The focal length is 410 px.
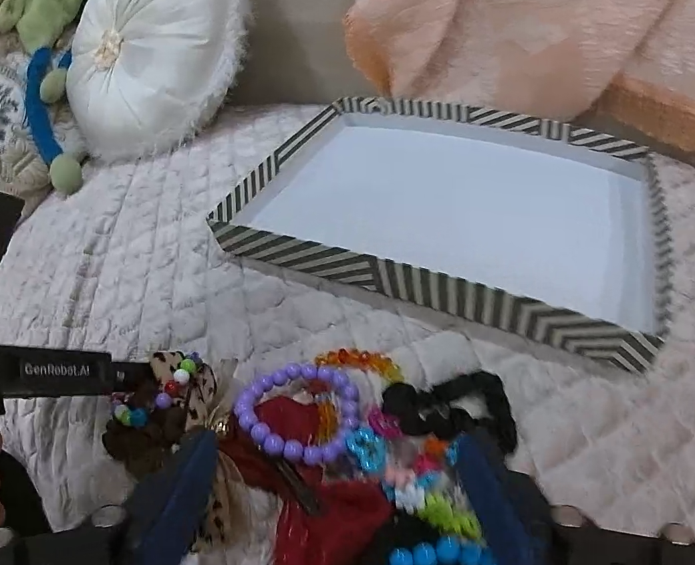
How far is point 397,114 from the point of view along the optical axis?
41.6 cm

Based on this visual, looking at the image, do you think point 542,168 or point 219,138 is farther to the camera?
point 219,138

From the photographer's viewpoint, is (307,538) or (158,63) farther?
(158,63)

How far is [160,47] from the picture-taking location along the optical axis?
0.450m

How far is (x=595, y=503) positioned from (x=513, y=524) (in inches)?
5.27

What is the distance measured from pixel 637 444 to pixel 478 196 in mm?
226

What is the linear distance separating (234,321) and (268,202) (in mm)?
136

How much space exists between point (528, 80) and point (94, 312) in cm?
48.9

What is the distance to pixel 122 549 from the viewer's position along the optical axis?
5.8 cm

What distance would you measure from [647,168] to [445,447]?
1.007 feet

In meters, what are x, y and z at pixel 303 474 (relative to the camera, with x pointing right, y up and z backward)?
(-0.020, -0.086, -0.170)

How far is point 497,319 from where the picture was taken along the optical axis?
23.1 centimetres

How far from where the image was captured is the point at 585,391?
198 millimetres

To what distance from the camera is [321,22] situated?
1.633 feet

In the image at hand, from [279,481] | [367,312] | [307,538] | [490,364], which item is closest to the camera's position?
[307,538]

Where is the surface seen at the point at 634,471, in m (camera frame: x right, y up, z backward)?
(0.151, -0.092, -0.159)

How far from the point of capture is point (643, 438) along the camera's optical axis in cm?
16.9

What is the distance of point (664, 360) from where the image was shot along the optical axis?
0.197 meters

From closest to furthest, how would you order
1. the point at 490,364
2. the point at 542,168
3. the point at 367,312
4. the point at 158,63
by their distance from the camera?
the point at 490,364 < the point at 367,312 < the point at 542,168 < the point at 158,63

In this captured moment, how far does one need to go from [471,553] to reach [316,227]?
10.42 inches

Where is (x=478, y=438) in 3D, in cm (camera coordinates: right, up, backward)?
(3.5, -4.0, -9.9)

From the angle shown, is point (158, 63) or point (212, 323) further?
point (158, 63)

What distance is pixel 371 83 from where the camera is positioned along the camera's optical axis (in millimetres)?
488
